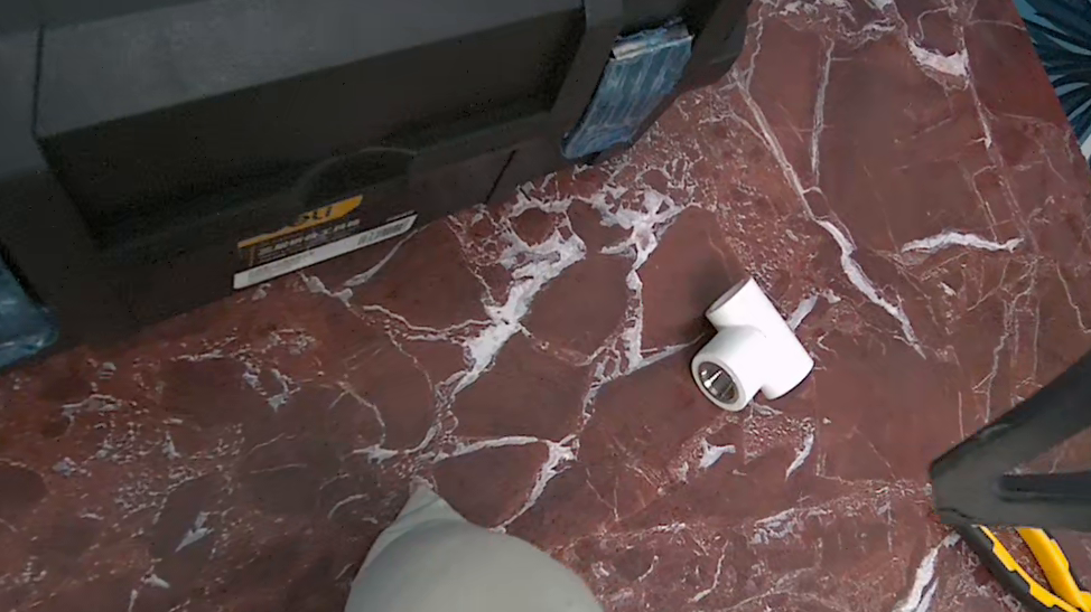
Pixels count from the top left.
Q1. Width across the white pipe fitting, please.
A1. 60 mm

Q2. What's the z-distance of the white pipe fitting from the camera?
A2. 419 mm

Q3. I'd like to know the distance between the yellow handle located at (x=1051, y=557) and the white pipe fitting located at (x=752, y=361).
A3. 261 mm

